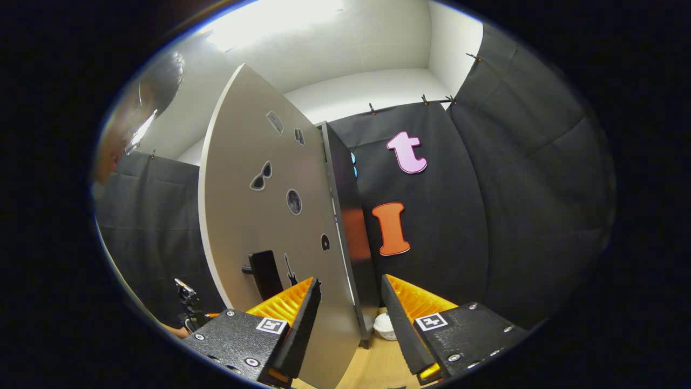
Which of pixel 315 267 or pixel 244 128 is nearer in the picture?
pixel 244 128

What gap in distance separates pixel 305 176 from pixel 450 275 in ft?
2.874

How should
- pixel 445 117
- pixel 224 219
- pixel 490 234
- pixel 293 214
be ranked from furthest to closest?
pixel 445 117 > pixel 490 234 > pixel 293 214 > pixel 224 219

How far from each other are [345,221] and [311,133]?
292 millimetres

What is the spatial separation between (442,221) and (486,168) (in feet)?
1.318

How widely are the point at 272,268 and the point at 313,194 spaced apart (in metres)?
0.237

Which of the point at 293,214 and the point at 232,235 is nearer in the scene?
the point at 232,235

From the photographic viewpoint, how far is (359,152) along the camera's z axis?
0.982 metres

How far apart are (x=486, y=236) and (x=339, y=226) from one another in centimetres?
77.7

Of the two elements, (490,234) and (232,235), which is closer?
(232,235)

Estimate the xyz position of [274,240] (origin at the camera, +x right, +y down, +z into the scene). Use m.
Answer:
(-0.095, 0.061, 0.206)

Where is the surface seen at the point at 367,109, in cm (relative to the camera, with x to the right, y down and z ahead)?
(14.9, -75.2, 112.4)

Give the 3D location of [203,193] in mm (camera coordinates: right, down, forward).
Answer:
(-133, -6, 119)

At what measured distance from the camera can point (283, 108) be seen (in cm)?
30.0

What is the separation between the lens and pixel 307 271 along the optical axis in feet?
0.858

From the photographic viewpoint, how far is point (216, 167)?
13.6cm

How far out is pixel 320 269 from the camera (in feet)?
1.017

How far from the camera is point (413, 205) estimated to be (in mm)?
852

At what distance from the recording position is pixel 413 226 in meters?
0.834

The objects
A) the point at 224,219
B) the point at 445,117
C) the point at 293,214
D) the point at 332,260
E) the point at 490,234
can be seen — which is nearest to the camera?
the point at 224,219

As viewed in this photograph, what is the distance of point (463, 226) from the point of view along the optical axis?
73.3cm

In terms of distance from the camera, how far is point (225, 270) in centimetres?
11.9

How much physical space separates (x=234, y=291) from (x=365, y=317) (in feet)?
1.563
